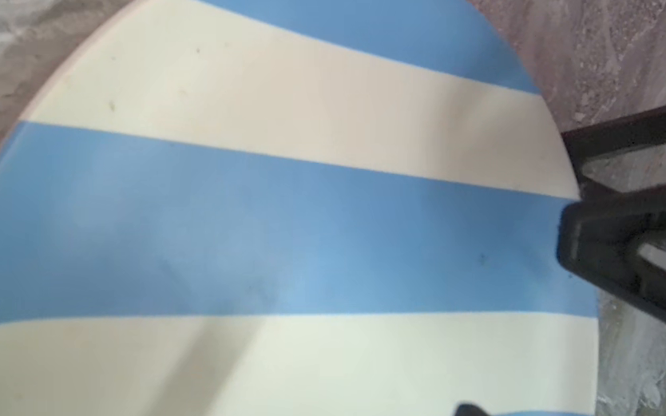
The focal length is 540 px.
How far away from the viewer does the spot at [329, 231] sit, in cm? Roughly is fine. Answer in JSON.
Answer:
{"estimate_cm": 14}
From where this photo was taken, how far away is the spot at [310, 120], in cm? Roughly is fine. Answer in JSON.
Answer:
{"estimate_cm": 13}
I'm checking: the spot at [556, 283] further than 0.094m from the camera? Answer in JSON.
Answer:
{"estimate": true}
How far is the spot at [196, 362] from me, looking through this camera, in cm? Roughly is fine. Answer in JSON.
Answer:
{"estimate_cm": 12}
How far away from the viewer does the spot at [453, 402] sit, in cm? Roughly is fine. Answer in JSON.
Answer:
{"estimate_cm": 17}
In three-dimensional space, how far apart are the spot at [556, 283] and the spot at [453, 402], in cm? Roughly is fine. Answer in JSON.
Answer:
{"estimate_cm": 5}
